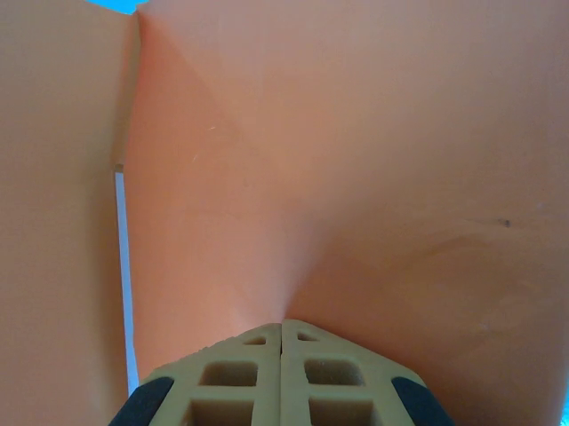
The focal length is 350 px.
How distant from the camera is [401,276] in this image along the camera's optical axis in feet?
0.23

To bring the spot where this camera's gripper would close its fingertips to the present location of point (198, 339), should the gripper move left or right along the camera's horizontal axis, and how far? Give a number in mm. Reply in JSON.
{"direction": "left", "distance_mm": 29}

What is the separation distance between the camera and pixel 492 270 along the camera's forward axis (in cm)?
6.0

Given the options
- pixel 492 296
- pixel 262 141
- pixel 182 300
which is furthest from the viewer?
pixel 182 300

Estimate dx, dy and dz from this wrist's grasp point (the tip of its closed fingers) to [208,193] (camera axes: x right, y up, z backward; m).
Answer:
(-0.023, 0.039, -0.011)

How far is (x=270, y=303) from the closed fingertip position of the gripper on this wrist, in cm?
1.0

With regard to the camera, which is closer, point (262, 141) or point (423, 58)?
point (423, 58)

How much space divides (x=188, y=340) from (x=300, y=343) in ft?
0.19

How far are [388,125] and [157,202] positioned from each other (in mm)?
85

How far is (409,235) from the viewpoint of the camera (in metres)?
0.07

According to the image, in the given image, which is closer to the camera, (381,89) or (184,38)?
(381,89)

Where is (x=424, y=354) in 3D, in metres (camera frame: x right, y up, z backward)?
(0.028, -0.028, -0.069)

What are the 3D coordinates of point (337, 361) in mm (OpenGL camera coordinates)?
(11, -31, -72)

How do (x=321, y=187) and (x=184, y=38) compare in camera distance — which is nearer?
(x=321, y=187)

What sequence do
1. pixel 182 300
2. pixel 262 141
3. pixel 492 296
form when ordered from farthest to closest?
1. pixel 182 300
2. pixel 262 141
3. pixel 492 296

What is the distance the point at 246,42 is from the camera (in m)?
0.09

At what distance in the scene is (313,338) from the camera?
81mm

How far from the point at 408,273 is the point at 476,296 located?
12 millimetres

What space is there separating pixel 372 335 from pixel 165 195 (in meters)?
0.08

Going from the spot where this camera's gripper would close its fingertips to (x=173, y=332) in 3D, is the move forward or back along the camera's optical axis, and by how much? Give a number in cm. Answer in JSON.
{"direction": "forward", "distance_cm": 3.0}

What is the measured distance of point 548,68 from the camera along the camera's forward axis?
2.08 inches

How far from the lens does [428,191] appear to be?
0.07 meters

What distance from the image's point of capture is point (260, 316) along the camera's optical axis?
3.84 inches

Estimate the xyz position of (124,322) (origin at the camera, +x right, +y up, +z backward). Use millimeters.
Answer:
(-66, -47, -145)

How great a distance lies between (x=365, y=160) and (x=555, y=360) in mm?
47

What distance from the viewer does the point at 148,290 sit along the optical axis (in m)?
0.13

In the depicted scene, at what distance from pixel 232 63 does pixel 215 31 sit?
0.038 feet
